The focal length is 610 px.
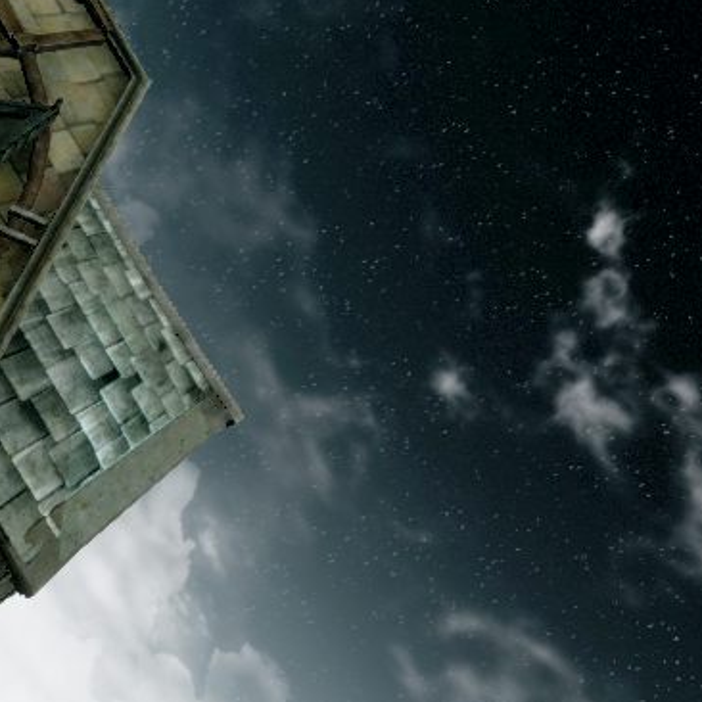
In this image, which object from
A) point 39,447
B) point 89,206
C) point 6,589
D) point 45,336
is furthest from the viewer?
point 89,206

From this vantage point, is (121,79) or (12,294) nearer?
(12,294)

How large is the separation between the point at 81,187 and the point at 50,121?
115cm

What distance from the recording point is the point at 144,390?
1138 centimetres

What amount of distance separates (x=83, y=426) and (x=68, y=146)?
4.74 meters

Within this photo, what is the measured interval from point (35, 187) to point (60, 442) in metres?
4.06

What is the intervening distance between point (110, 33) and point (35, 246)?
4661 mm

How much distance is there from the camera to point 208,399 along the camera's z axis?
41.6 feet

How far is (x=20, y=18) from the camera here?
32.2 ft

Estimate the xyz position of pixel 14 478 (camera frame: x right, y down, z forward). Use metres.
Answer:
(-5.02, 1.76, 8.65)

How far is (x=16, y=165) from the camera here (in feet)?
30.4

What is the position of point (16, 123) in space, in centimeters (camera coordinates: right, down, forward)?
(-551, -358, 895)

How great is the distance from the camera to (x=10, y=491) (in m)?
8.49

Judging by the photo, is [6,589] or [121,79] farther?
[121,79]

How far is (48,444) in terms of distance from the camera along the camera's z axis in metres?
9.35

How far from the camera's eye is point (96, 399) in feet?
34.1

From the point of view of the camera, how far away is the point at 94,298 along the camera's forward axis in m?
11.2

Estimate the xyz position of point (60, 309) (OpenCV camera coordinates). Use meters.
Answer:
(-5.39, -0.77, 10.40)

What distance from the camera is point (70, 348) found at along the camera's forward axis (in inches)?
406

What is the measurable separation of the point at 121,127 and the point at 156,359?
14.5ft

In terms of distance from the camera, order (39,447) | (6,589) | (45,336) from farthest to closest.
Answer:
1. (45,336)
2. (39,447)
3. (6,589)

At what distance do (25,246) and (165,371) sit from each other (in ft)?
12.6
